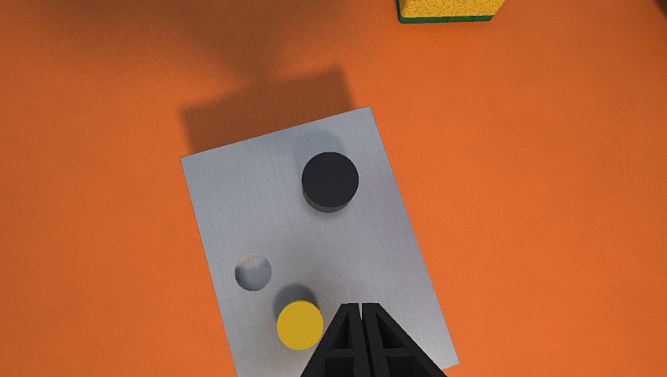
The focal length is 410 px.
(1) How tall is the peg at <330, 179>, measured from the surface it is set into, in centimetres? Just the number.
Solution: 2
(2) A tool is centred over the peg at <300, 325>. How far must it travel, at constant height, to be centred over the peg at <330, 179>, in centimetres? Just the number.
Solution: 7
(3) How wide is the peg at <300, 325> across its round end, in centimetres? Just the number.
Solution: 2
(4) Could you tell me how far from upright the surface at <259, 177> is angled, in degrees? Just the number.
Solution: 90
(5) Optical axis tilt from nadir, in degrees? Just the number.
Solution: 12
